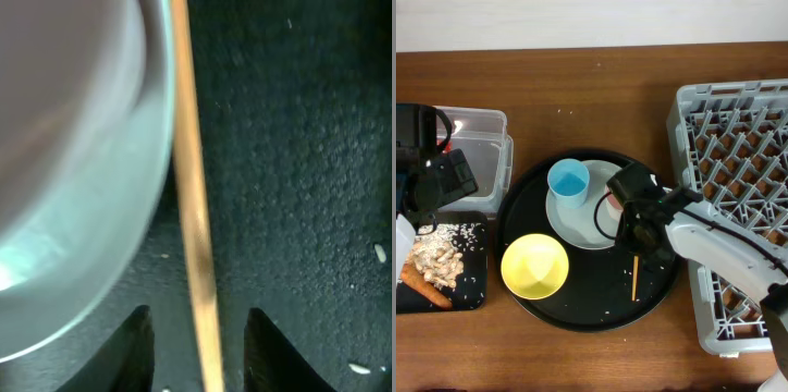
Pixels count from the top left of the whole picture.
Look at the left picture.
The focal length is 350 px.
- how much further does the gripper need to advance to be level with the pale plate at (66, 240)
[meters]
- Close to 0.024 m.
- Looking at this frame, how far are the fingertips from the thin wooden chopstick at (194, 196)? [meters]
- approx 0.035 m
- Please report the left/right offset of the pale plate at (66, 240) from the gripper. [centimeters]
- Should be 4.0 cm left.
